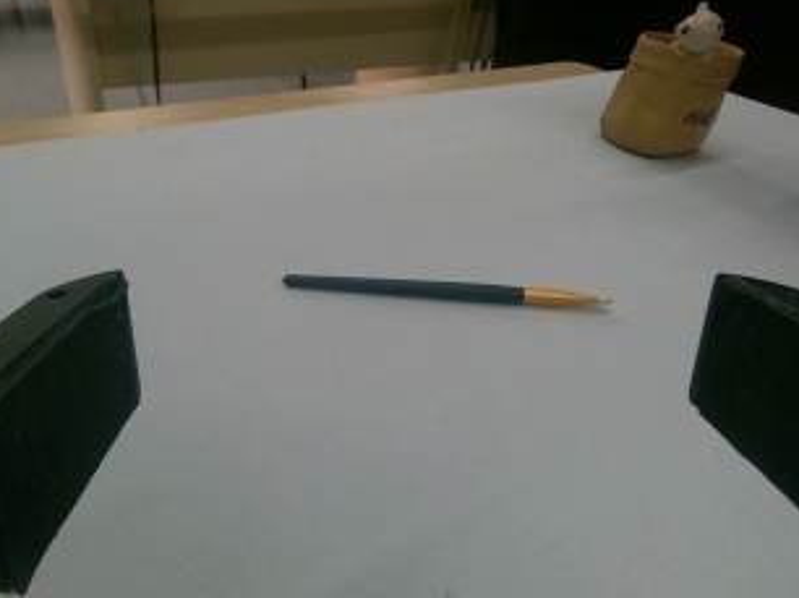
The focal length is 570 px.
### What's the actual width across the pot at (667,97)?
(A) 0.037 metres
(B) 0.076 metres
(B)

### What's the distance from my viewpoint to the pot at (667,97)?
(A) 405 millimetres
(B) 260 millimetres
(A)

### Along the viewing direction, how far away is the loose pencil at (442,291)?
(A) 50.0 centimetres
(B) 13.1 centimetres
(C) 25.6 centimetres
(C)

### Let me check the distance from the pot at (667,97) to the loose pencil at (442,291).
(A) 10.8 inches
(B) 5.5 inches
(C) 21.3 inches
(A)

